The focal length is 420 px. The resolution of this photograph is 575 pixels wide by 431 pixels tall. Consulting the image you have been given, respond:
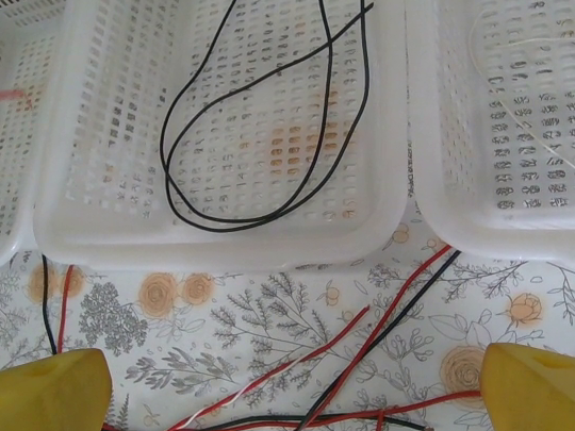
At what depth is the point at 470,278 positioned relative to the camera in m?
0.283

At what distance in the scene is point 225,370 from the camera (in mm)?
333

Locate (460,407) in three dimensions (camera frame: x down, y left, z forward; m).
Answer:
(0.124, -0.112, 0.268)

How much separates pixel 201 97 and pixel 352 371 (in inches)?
11.06

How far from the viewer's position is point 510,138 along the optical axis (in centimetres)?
28.9

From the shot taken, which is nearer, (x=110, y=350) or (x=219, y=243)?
(x=219, y=243)

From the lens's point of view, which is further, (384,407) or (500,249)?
(384,407)

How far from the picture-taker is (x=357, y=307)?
30.7cm

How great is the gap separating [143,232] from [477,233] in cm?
27.8

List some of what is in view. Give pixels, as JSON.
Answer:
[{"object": "thin pale wire", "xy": [551, 150]}]

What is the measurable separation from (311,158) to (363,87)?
7.2cm

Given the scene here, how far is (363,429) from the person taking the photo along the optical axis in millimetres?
286

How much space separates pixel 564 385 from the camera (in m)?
0.070

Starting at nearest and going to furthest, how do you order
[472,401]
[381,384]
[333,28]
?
[472,401], [381,384], [333,28]

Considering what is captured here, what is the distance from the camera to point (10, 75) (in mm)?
523

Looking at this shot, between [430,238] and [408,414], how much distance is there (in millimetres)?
120

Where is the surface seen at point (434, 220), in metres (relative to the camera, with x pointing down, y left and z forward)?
(0.003, -0.071, 0.199)

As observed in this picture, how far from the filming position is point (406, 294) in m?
0.295
